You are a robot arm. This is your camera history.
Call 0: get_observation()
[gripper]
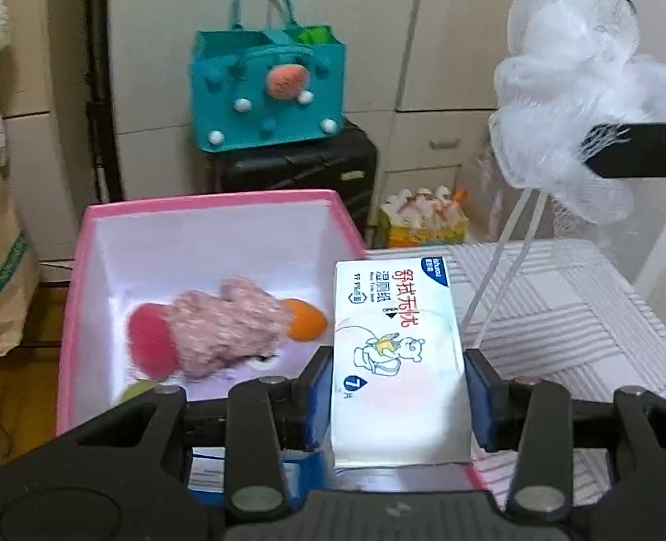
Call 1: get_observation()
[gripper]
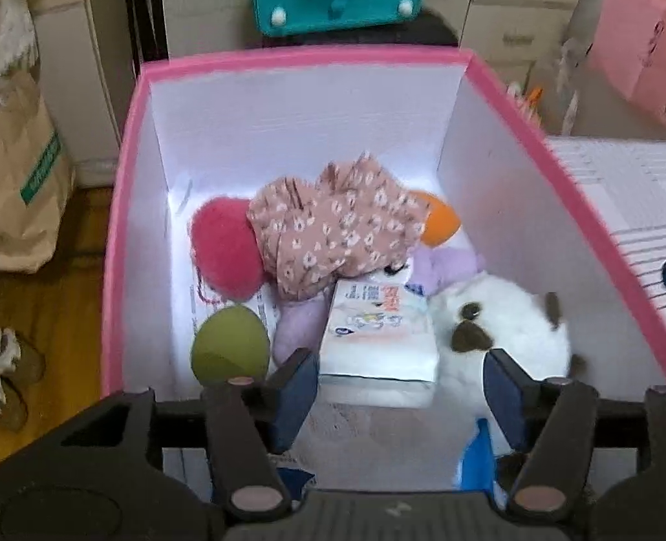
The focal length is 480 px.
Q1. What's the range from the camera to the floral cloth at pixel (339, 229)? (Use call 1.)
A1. Approximately 21.8 centimetres.

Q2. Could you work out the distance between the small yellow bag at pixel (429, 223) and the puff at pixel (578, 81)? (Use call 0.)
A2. Approximately 123.3 centimetres.

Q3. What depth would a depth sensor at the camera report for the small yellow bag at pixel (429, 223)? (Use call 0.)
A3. Approximately 134.4 centimetres.

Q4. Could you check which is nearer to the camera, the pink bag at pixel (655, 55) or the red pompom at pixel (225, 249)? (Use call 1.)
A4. The red pompom.

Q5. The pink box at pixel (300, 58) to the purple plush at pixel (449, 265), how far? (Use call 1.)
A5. Approximately 14.6 centimetres.

